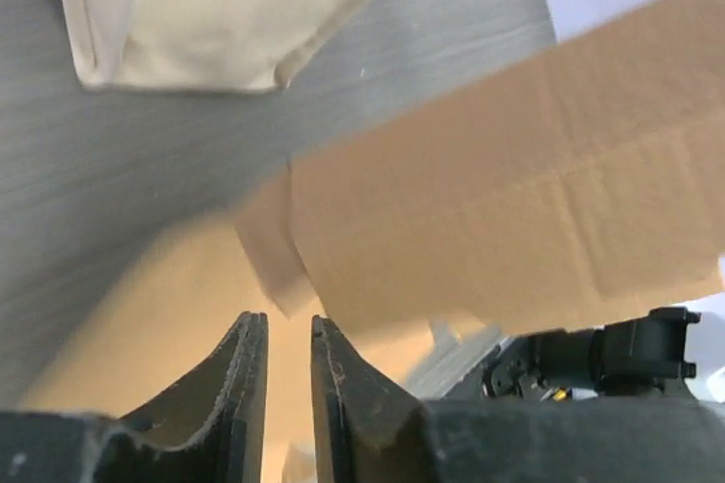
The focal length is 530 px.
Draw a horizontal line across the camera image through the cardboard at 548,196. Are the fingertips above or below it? In the camera image, the fingertips are below the cardboard at 548,196.
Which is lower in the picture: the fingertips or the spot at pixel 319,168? In the picture, the fingertips appear lower than the spot at pixel 319,168.
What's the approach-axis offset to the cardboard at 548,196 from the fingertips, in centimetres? To be level with the cardboard at 548,196, the gripper must still advance 1.1 centimetres.
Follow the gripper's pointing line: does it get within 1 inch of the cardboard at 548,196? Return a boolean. false
